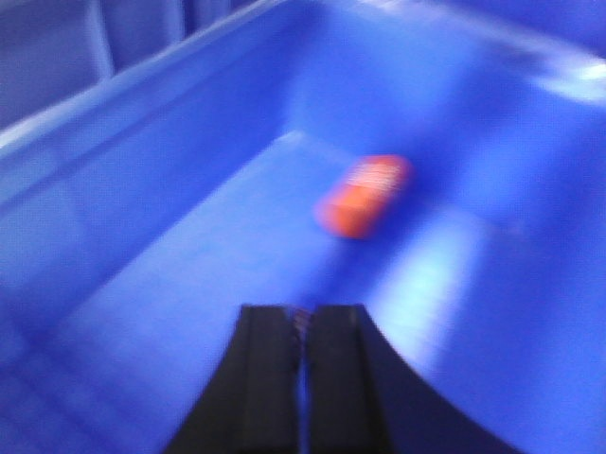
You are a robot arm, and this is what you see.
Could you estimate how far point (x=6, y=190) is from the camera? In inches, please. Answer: 10.0 inches
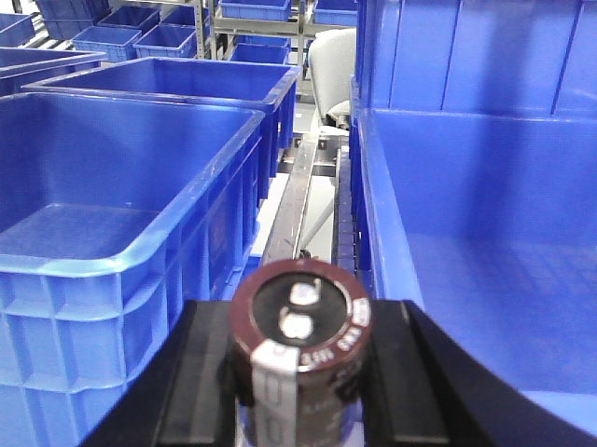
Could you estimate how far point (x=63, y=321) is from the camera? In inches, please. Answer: 9.1 inches
